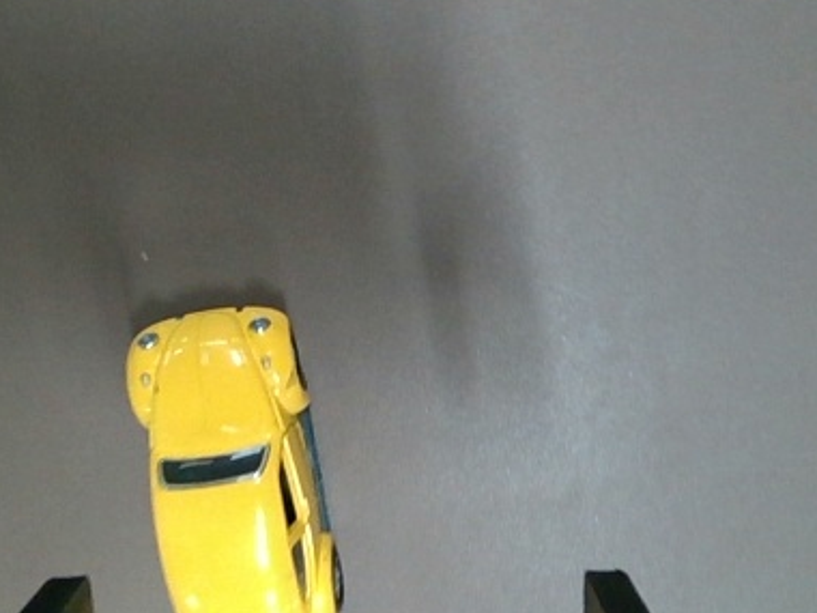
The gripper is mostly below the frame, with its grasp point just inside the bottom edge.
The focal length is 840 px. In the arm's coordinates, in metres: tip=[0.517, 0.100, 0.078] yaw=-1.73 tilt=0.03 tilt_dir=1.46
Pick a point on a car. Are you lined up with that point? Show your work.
Car: at (233, 485)
Spot straight below the gripper: (364, 458)
Error right in the image ≈ -0.030 m
Error up in the image ≈ 0.006 m, after correcting for the viewing angle (in raw pixels, the point is below the landing spot)
Image right, in the arm's axes = (cos(yaw), sin(yaw)) = (cos(-1.73), sin(-1.73)) = (-0.159, -0.987)
Image up, in the arm's axes = (-sin(yaw), cos(yaw)) = (0.987, -0.159)
Move = error right × image right + error up × image up = -0.030 × (-0.159, -0.987) + 0.006 × (0.987, -0.159) = (0.011, 0.029) m
New position = tip + move = (0.517, 0.100) + (0.011, 0.029) = (0.528, 0.129) m
Length of the move = √(0.011² + 0.029²) = 0.031 m
Lined up (within 0.02 m)? 0.031 ≥ 0.02, so no
